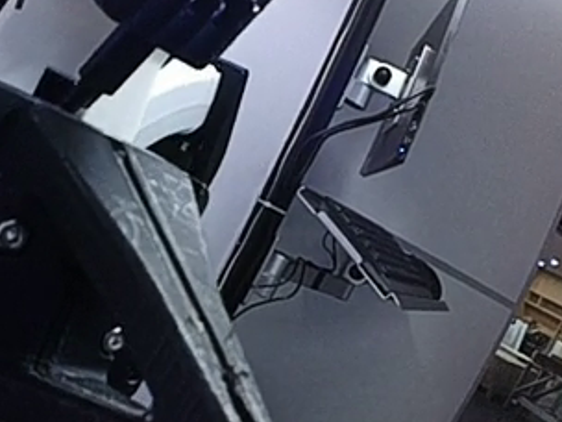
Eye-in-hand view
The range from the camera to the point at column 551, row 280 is 17.4 feet.
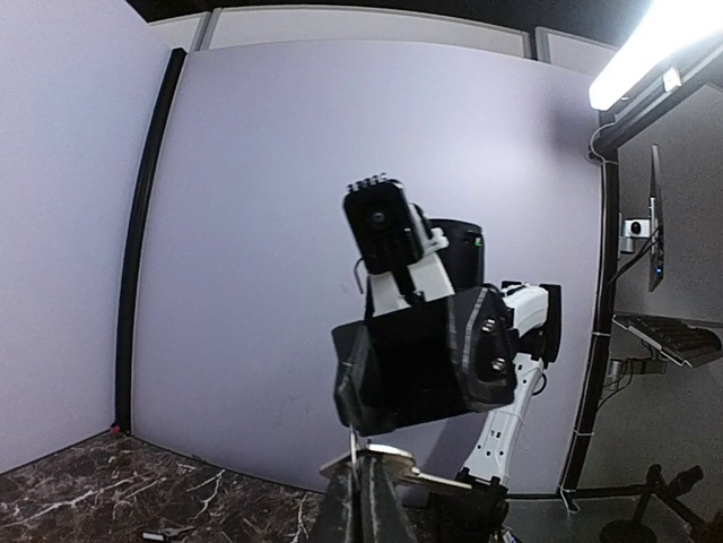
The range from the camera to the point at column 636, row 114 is 1.6 feet.
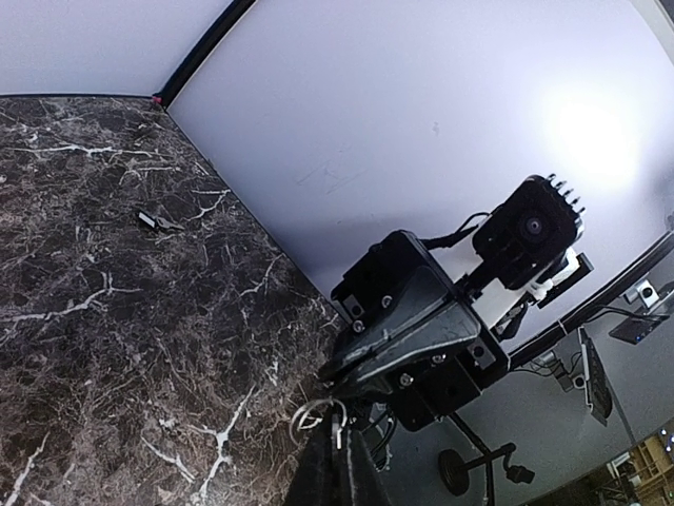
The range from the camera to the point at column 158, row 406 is 1.1 feet.
